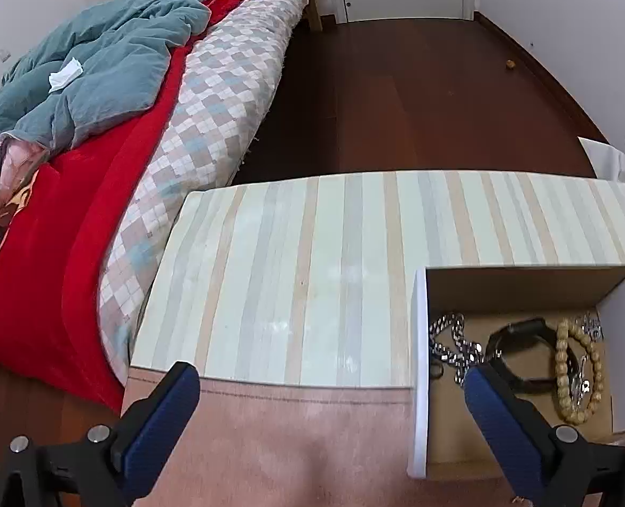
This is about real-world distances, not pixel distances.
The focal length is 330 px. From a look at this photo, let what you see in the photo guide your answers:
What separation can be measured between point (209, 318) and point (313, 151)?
888 mm

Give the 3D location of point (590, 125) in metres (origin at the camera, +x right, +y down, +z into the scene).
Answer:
(1.046, -0.515, 0.840)

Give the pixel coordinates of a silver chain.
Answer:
[450, 335]

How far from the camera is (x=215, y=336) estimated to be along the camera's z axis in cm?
26.9

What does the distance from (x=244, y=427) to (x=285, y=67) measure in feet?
5.564

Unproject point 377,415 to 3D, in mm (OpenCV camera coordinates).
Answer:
(46, 115, 210)

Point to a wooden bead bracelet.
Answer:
(562, 365)

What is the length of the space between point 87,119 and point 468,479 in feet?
2.301

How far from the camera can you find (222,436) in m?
0.220

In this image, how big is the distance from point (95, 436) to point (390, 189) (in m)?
0.310

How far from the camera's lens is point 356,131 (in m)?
1.086

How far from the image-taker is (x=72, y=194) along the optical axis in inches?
13.81

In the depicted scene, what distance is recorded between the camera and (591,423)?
0.157 metres

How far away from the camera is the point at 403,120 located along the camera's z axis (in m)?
1.080

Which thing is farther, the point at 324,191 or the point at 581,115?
the point at 581,115

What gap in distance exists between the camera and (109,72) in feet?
1.470

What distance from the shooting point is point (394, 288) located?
0.260 meters

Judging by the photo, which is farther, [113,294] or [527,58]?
[527,58]

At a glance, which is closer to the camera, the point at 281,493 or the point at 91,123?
the point at 281,493

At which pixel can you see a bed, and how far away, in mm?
(60, 174), 414 mm

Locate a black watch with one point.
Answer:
[520, 335]
